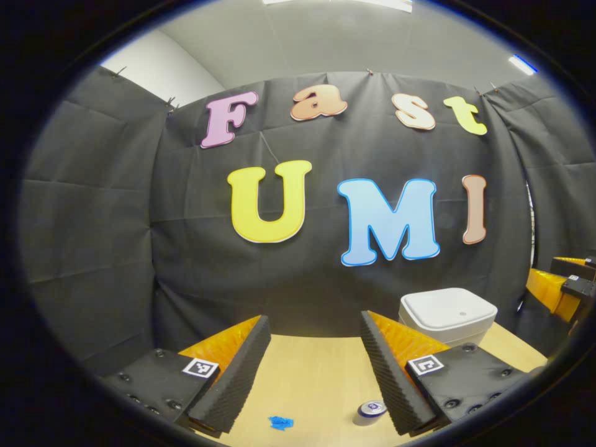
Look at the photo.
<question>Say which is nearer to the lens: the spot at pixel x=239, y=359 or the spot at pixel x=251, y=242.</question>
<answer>the spot at pixel x=239, y=359</answer>
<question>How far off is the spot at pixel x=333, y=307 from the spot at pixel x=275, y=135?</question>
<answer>0.860 meters</answer>
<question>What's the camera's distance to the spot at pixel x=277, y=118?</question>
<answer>0.827 meters</answer>
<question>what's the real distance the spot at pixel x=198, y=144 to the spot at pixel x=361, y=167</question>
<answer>0.820 meters</answer>
